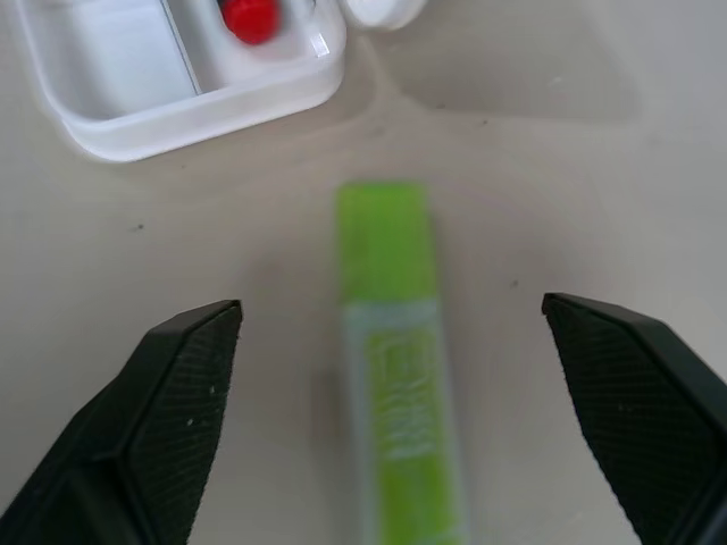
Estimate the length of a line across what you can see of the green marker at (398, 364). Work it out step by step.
Physical span ≈ 2.6 cm
Edge pixels: (349, 369), (446, 361)
Apparent span = √((446 - 349)² + (369 - 361)²) = 97 px
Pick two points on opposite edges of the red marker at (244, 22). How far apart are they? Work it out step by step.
Physical span ≈ 1.8 cm
Edge pixels: (225, 22), (280, 22)
Apparent span = 280 - 225 = 55 px
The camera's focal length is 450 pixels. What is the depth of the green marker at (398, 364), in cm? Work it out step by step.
Depth = focal length · physical span / apparent span = 450 · 2.6 / 97 = 12.1 cm
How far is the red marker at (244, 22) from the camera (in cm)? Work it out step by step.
Depth = focal length · physical span / apparent span = 450 · 1.8 / 55 = 14.7 cm
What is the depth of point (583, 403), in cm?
8.7
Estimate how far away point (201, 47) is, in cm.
14.6
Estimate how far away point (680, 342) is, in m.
0.072
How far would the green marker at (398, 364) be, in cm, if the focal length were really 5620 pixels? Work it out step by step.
Depth = focal length · physical span / apparent span = 5620 · 2.6 / 97 = 150.6 cm
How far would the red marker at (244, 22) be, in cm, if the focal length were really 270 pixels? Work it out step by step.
Depth = focal length · physical span / apparent span = 270 · 1.8 / 55 = 8.8 cm
